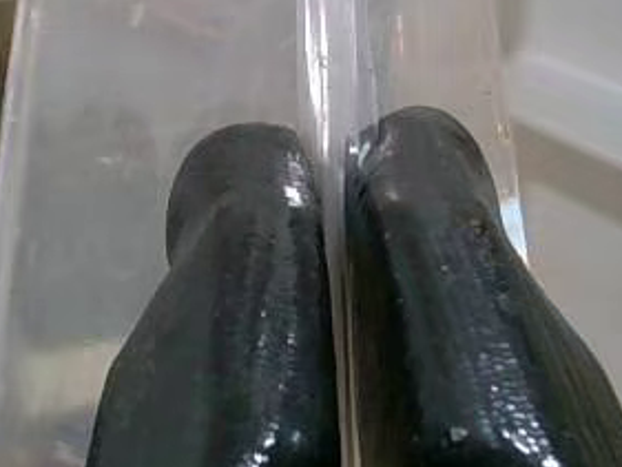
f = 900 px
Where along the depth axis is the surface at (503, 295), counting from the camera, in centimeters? 7 centimetres
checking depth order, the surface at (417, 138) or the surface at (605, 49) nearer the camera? the surface at (417, 138)
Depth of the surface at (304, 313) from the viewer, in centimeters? 7 centimetres
